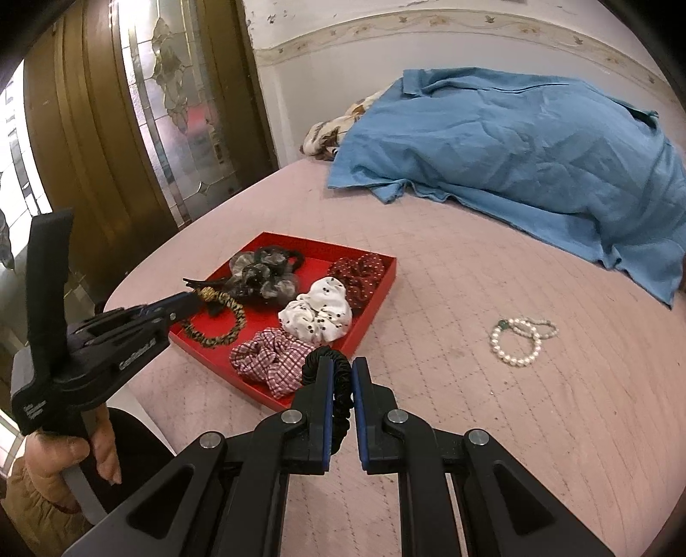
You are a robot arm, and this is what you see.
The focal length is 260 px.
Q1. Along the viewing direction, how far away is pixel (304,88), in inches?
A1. Roughly 35 inches from the viewpoint.

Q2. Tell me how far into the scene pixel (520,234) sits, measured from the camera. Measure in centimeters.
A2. Its depth is about 41 centimeters.

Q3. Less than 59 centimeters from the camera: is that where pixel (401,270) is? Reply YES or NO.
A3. YES

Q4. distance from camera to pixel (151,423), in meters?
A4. 0.23 meters, roughly.

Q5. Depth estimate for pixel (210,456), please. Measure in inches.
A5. 2 inches or so.

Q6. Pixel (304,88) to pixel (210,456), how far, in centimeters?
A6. Somewhere around 128 centimeters.

